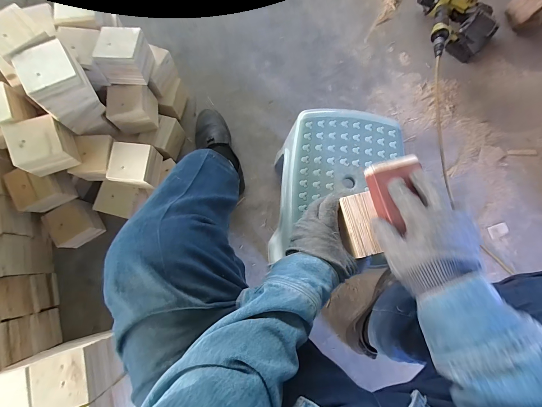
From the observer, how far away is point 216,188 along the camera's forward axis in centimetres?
56.6

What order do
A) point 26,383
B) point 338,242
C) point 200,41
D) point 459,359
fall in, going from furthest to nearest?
point 200,41 > point 26,383 > point 338,242 > point 459,359

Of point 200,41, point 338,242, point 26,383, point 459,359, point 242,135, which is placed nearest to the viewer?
point 459,359

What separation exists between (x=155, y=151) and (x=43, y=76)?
0.828 ft

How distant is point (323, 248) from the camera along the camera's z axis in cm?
38.4

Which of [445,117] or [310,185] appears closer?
[310,185]

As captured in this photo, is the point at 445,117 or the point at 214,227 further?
the point at 445,117

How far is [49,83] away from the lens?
0.529 meters

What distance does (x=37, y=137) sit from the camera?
1.954 ft

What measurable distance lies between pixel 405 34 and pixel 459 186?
56.7 cm

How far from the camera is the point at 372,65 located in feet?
2.941

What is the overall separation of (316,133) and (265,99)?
16.74 inches

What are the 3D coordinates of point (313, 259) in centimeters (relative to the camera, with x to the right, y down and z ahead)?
(6.1, 7.9, 37.8)

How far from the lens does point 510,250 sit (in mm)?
794

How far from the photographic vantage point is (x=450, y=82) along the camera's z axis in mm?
882

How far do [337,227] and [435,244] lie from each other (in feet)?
0.446

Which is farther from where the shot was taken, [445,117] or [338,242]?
[445,117]

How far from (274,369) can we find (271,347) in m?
0.026

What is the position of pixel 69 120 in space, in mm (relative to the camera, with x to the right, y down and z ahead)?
(-473, -194, 630)

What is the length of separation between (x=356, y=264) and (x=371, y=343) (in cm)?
35.5

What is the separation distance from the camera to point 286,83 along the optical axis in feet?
2.921

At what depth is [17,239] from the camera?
0.686m

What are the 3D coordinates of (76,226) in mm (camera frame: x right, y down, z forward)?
(-526, 62, 722)
